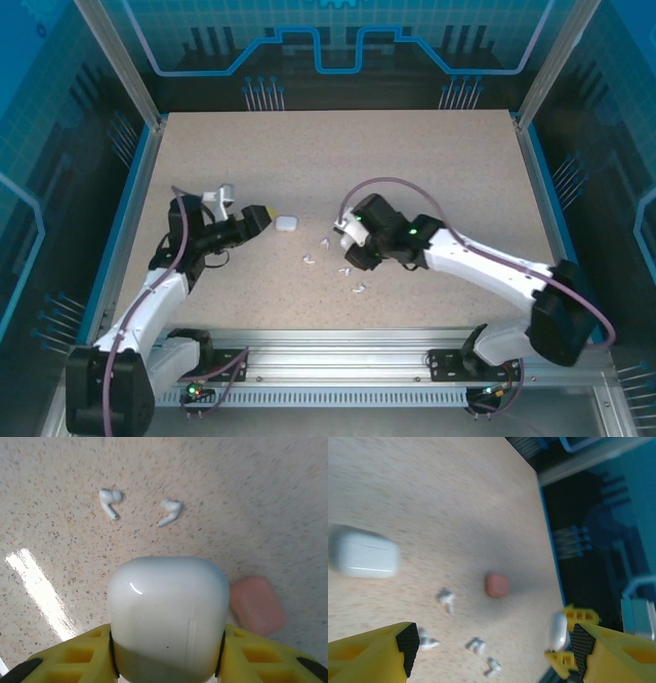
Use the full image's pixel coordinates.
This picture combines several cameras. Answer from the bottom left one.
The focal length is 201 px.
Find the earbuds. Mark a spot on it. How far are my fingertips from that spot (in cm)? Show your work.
Where the fingertips would meet: pixel (167, 636), depth ≈ 9.3 cm
Earbuds: pixel (170, 510), depth ≈ 20.7 cm
Forward = object depth - fingertip depth = 20.7 - 9.3 = 11.4 cm
Right of the fingertips ≈ 0.4 cm
Down from the fingertips ≈ -8.8 cm
Distance = sqrt(forward^2 + right^2 + down^2) = sqrt(11.4^2 + 0.4^2 + (-8.8)^2) = 14.4 cm
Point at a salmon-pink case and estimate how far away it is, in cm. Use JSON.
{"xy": [257, 606], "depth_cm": 19.4}
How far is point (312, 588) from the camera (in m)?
0.223
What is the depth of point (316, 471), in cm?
23.7
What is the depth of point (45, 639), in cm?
19.6
